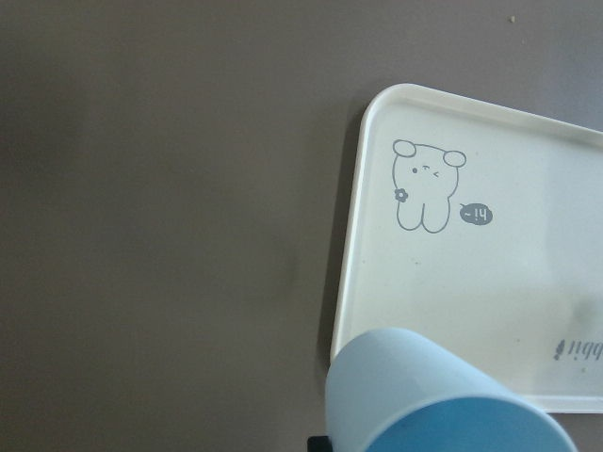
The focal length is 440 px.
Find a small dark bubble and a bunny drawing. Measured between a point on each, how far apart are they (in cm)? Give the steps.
Small dark bubble: pixel (477, 215), depth ≈ 32.7 cm
Bunny drawing: pixel (424, 184), depth ≈ 31.5 cm
Offset across the image ≈ 4.8 cm
Depth offset = 32.7 − 31.5 = 1.2 cm
Straight-line distance = √(offset across the image² + depth offset²) = √(4.8² + 1.2²) = 4.9 cm
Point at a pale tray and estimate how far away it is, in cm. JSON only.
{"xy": [350, 283], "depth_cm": 29.7}
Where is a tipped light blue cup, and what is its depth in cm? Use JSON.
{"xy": [424, 396], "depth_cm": 16.0}
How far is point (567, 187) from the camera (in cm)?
35.1
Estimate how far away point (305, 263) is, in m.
0.29
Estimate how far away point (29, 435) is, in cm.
24.4
